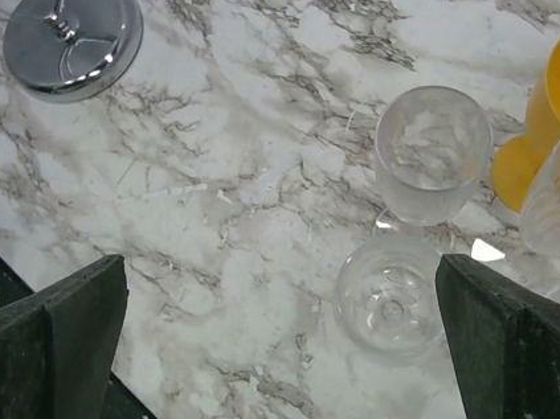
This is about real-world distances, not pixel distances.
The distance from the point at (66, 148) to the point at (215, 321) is 22.9 cm.
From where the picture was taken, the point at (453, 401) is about 39.1 cm away.
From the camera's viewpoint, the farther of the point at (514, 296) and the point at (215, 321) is the point at (215, 321).
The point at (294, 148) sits 47.0 cm from the camera.
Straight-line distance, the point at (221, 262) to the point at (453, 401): 21.8 cm.
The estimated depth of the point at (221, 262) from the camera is 45.6 cm.
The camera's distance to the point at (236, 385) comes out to 42.6 cm.
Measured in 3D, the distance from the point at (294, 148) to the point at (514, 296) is 37.5 cm.
